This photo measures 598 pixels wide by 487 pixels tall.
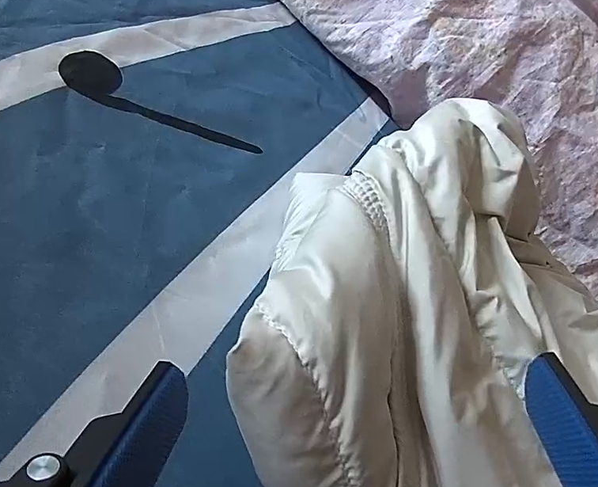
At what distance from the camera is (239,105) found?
298mm

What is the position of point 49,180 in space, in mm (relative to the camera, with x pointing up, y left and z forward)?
(24, 100, 176)

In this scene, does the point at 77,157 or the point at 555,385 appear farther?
the point at 77,157

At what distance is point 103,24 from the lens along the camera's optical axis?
0.246 metres

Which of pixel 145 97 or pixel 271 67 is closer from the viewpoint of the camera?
pixel 145 97

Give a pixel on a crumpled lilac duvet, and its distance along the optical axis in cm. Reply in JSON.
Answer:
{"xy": [519, 35], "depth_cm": 40.9}

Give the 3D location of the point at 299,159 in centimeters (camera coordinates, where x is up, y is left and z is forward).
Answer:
(5.4, 0.0, 31.0)

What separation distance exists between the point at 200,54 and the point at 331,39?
6.72 inches

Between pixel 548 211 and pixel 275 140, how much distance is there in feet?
0.961

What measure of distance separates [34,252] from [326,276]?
10.7 centimetres

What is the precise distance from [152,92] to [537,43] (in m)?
0.375

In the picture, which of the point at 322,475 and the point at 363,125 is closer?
the point at 322,475

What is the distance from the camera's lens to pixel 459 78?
0.410m

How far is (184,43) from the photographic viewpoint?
0.969 ft

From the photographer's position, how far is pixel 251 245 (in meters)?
0.236

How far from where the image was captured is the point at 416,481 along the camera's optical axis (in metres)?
0.119

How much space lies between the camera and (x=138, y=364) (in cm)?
16.2

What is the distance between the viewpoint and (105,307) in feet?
0.544
